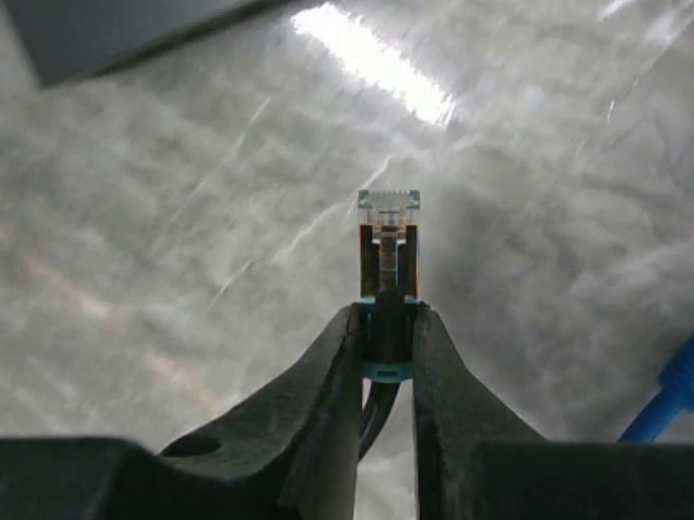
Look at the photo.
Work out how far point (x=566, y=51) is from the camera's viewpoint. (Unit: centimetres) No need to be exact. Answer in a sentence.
Measured from the camera, point (x=566, y=51) is 14 centimeters away.
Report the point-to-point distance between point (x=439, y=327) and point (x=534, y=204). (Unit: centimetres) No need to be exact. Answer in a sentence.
In the real scene, point (x=439, y=327) and point (x=534, y=204) are separated by 4 centimeters, point to point.
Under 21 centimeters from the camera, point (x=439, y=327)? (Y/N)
Y
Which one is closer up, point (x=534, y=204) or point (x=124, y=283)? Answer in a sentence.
Looking at point (x=534, y=204) and point (x=124, y=283), what sits nearer the lens is point (x=534, y=204).
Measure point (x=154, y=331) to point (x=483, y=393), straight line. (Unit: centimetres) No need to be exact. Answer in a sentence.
Taking depth into account, point (x=154, y=331) and point (x=483, y=393) are 14 centimeters apart.
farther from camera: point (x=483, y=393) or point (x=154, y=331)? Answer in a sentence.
Of point (x=483, y=393) and point (x=154, y=331), the camera is farther from point (x=154, y=331).
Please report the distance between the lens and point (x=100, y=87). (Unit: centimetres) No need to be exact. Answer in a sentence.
Measured from the camera, point (x=100, y=87) is 19 centimeters away.
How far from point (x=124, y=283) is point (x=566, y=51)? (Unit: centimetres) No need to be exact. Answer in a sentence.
The straight-line distance between point (x=566, y=51) and point (x=124, y=283) is 14 centimeters.
